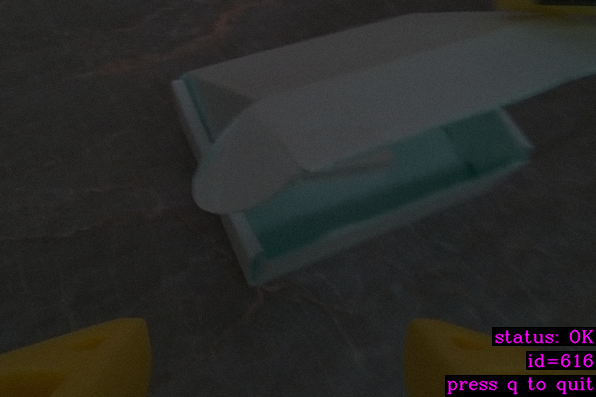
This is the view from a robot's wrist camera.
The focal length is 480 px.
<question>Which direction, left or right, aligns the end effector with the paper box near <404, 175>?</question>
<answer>Right, judging by the image.</answer>
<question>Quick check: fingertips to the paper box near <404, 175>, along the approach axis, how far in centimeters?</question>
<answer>17.3 centimeters or so.</answer>
